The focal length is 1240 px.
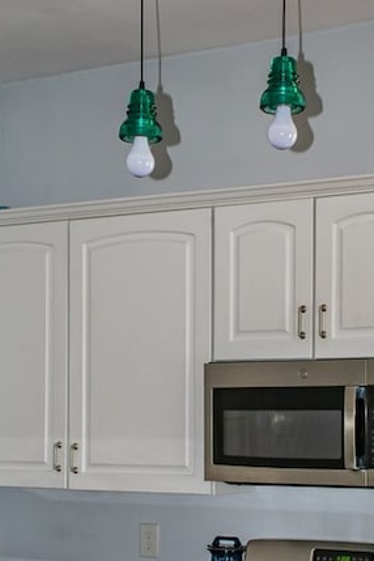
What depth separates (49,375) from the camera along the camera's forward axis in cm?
423

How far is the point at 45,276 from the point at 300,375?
41.6 inches

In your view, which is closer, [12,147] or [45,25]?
[45,25]

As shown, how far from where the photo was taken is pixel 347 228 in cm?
364

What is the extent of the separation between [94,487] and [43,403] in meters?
0.35

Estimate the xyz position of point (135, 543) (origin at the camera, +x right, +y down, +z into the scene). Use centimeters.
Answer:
(-18, 93, 439)

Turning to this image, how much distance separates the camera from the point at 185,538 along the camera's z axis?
4.27 m

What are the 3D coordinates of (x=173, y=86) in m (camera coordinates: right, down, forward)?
(-0.05, -0.69, 4.42)

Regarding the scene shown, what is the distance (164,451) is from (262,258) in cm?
70

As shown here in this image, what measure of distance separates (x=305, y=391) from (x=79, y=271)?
95cm

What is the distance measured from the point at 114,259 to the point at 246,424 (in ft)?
2.44

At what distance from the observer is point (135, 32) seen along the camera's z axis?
4.13 m

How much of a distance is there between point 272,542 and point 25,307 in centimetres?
117

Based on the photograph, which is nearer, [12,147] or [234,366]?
[234,366]

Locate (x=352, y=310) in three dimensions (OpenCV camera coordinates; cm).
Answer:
(49, 9, 362)

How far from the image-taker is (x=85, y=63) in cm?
455

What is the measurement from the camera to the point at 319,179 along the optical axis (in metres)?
3.77

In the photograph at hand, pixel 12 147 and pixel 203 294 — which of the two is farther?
pixel 12 147

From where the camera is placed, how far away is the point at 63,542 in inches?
180

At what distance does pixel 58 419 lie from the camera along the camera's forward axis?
4196 mm

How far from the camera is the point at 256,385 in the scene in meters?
3.75
